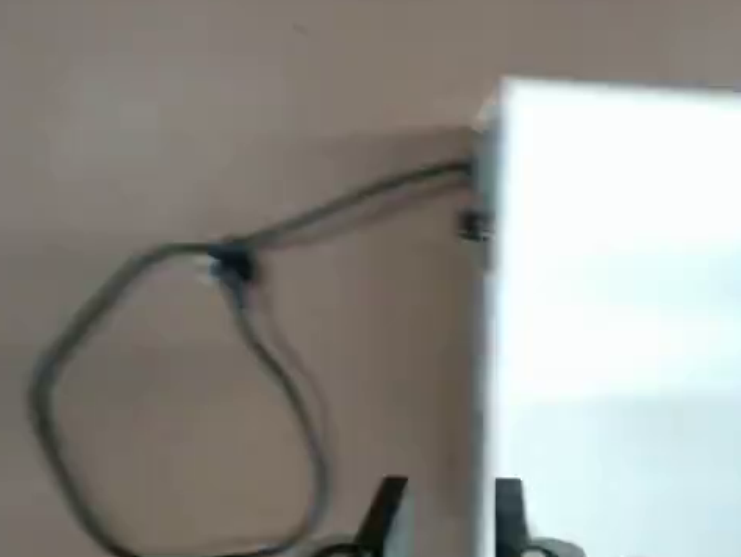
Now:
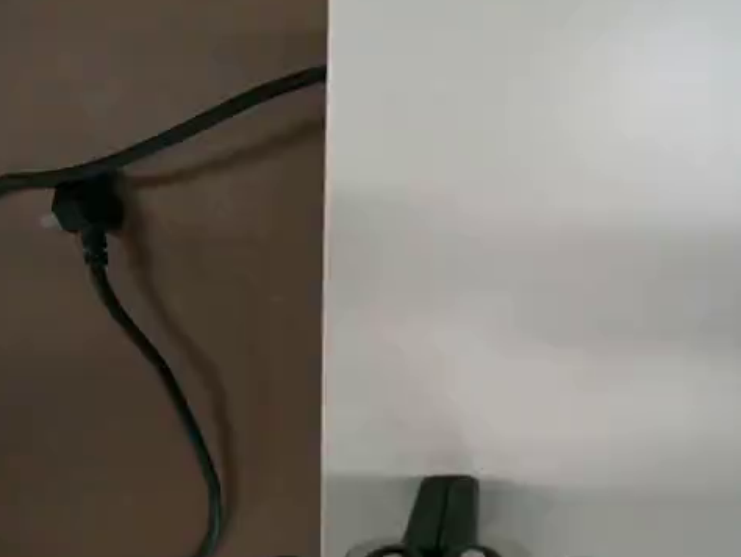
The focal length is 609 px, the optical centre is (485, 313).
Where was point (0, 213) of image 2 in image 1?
[162, 272]
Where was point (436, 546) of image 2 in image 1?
on the gripper
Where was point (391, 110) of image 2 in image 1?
[541, 250]
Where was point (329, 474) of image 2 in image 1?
[498, 440]
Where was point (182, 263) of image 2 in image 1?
[300, 306]
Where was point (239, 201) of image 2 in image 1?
[345, 260]
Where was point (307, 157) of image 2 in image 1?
[396, 228]
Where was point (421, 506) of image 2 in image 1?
on the gripper
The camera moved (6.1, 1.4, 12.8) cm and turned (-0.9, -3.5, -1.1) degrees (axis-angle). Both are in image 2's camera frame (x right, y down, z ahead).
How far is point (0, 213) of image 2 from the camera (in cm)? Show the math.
Match in image 1: (162, 272)
Lens distortion: small
Without the rotation = (162, 272) rotated by (0.9, 3.5, 1.1) degrees = (209, 258)
Disparity in x = 209 - 0 = 209 px
Pixels from centre = 209 - 485 = -276 px
Depth = (focal length × move right - pixels from centre × move ahead) / disparity = (609 × 6.1 - (-276) × 12.8) / 209 = (3714.9 - (-3532.8)) / 209 = 7247.7 / 209 = 34.7 cm
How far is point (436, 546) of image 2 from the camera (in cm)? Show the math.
Match in image 1: it moves with the camera, so can't triangulate
Depth ≈ 11.8 cm
